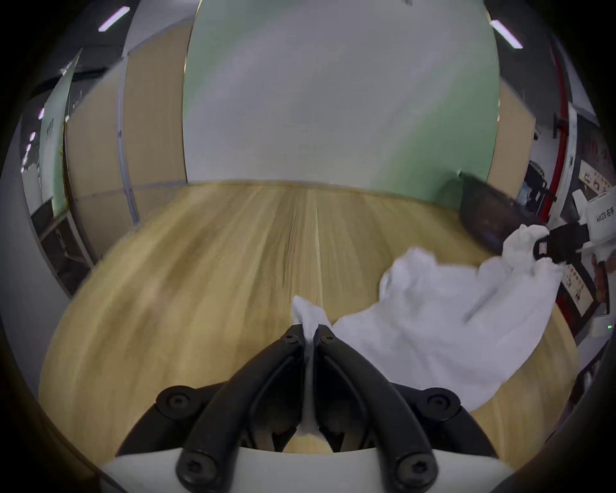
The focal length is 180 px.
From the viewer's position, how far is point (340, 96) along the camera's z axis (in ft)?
1.284

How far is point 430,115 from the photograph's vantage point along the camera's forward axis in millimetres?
386

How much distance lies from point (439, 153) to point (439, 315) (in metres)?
0.550

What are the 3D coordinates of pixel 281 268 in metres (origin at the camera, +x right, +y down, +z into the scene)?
(-0.038, 0.030, 0.256)

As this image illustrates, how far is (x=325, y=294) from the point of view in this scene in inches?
8.84

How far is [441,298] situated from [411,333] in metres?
0.079

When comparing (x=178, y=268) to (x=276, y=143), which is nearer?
(x=178, y=268)

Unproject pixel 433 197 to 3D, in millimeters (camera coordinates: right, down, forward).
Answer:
(448, -179, 540)

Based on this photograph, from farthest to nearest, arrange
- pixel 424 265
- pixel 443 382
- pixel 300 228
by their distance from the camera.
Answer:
pixel 300 228
pixel 424 265
pixel 443 382

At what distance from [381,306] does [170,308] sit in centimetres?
26.1

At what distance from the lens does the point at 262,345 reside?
0.164 meters

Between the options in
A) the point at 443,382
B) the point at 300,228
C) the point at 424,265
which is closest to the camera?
the point at 443,382

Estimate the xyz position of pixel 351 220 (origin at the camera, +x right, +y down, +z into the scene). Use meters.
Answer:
(0.095, -0.057, 0.387)

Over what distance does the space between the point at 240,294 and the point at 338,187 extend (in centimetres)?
45.4

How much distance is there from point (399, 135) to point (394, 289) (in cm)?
48.3

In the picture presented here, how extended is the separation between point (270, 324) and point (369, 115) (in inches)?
22.12

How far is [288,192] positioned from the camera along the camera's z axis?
492mm

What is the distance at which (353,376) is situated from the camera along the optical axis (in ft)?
0.196

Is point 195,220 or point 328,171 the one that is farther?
point 328,171

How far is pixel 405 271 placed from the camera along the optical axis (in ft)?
0.755

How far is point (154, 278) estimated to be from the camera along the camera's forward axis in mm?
208

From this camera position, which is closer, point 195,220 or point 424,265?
point 424,265

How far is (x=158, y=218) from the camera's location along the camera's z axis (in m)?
0.343
